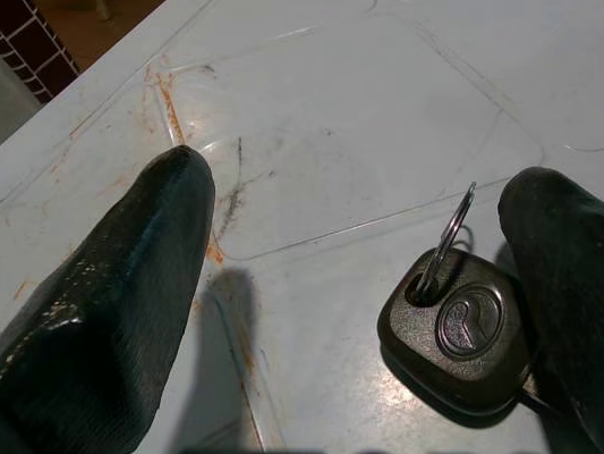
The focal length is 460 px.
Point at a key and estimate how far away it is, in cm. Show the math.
Pixel: (450, 322)
Edges: (414, 263), (529, 348)
Size in pixels = sqrt((529 - 414)^2 + (348 - 263)^2) = 143 px
Actual size: about 3.0 cm
Distance = focal length * actual size / size in pixels = 460 * 3.0 / 143 = 9.7 cm
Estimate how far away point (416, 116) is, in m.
0.154
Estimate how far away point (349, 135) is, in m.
0.153
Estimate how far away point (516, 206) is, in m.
0.098
